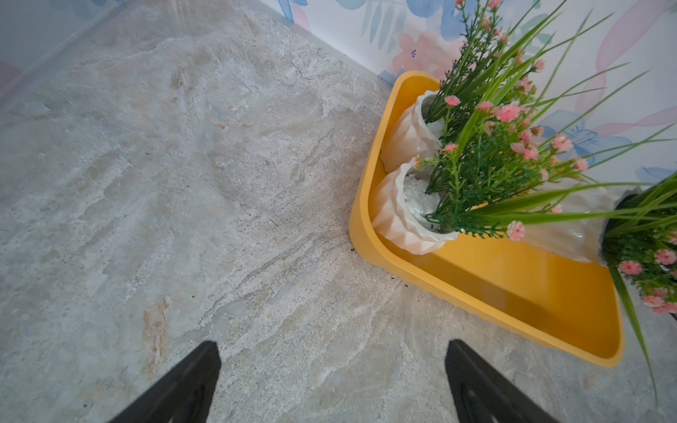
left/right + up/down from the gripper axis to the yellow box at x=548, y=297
Right by 31.2 centimetres / down by 16.6 centimetres.
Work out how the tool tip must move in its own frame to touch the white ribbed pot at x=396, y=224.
Right by 5.9 centimetres / down by 2.1 centimetres / forward by 13.5 centimetres.
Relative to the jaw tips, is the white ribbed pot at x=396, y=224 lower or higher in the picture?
Higher.
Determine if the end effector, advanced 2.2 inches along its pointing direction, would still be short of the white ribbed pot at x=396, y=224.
Yep.
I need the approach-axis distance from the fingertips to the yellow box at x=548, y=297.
19.3 centimetres.
